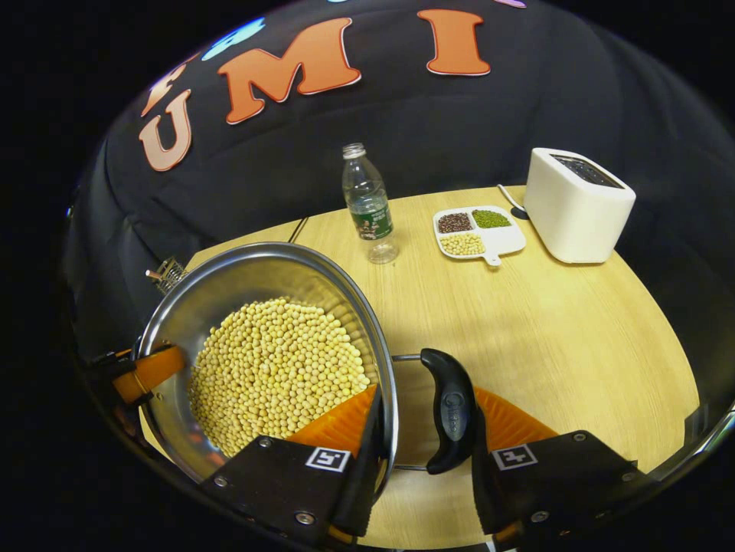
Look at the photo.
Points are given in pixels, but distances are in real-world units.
Measure the straight-line distance from point (243, 296) to point (291, 376). Answer: 11.2 cm.
Give me the depth of point (372, 329). Answer: 13.0 cm.
What's the as-the-crow-flies distance from point (380, 455) to point (225, 294)? Answer: 22.6 cm.
How far off is point (291, 376) from whoever took this picture? Answer: 18.5 cm.
Please compare point (243, 296) and point (333, 453) and say which is nearer to the camera. Answer: Point (333, 453).
Which sits further from the lens, point (236, 291) or point (380, 455)? Answer: Point (236, 291).
